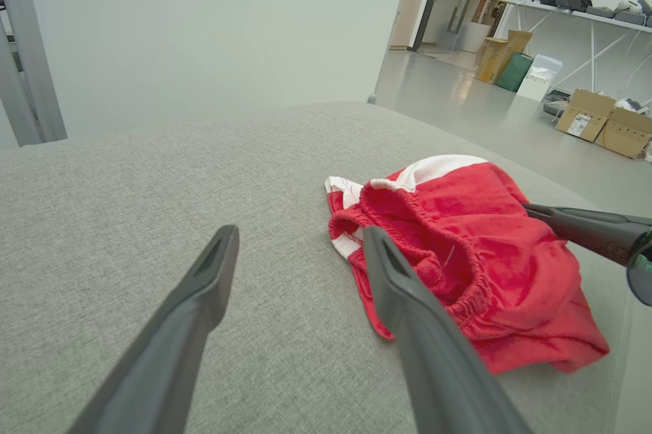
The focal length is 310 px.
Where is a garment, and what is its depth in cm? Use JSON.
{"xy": [475, 273], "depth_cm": 18.2}
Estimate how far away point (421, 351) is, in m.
0.07
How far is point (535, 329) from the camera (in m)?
0.18
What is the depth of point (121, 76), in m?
0.56
